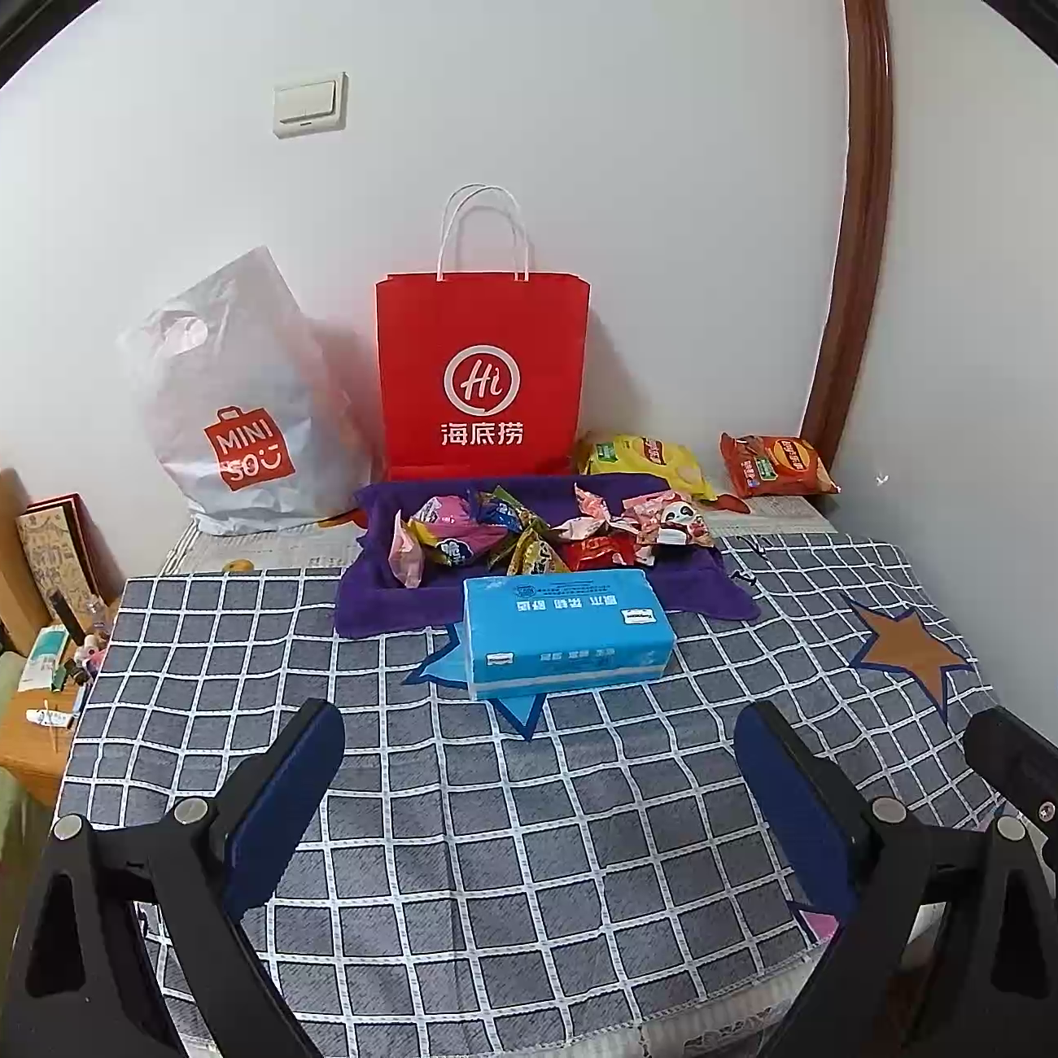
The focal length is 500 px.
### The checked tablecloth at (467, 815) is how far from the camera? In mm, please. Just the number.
296

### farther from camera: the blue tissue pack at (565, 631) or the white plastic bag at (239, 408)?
white plastic bag

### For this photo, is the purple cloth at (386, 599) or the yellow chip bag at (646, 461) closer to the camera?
purple cloth

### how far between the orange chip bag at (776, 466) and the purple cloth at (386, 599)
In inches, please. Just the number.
24

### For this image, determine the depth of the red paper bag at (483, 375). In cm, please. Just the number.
53

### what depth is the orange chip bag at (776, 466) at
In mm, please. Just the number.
699

